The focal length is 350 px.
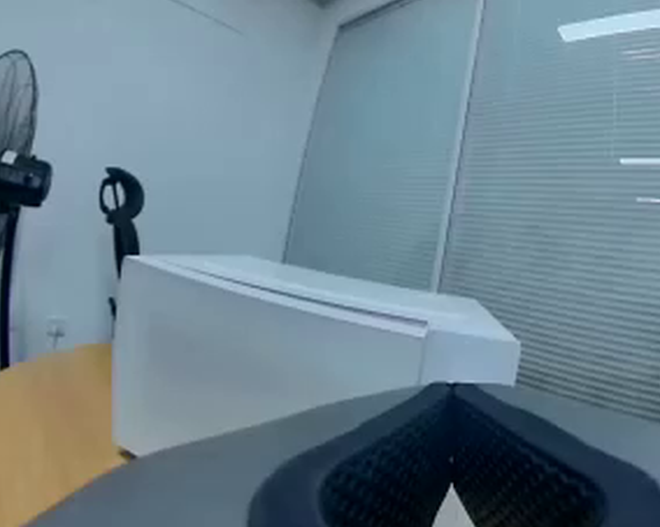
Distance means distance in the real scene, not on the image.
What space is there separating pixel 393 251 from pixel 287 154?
1083 mm

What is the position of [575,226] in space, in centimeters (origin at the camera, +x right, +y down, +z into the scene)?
(68.2, -9.1, 82.3)

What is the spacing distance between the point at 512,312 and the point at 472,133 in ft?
2.151

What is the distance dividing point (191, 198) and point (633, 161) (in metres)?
1.985

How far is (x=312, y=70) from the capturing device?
2073mm

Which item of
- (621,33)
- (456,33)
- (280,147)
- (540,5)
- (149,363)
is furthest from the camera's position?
(280,147)

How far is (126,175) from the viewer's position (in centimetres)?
117.5

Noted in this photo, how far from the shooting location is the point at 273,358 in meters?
0.364

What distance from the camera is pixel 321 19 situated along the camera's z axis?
7.005ft

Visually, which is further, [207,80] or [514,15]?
[207,80]

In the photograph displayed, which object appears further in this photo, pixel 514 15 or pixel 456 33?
pixel 456 33

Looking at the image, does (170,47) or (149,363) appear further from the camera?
(170,47)

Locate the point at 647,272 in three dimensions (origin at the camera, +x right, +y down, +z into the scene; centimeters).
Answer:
(78.3, 5.2, 65.2)

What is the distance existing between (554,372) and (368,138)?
49.76 inches

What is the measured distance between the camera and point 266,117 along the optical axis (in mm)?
2060

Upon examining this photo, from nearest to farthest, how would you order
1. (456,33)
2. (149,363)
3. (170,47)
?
(149,363) < (456,33) < (170,47)

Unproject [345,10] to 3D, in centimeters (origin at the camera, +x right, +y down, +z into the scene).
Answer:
(0.3, -159.5, 193.5)

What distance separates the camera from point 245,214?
2077 mm

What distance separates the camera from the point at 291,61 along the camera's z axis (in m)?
2.081

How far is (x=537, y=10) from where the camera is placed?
0.918 m

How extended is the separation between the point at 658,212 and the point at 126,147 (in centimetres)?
220.5

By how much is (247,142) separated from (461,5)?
1.375 m

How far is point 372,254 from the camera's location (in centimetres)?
148.6
